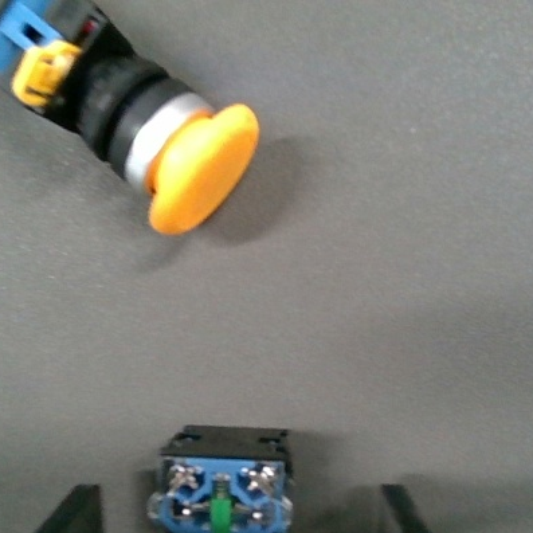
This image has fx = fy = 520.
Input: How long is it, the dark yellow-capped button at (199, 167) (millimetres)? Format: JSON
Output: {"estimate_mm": 36}
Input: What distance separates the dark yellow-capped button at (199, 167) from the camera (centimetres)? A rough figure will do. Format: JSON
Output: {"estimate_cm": 12}
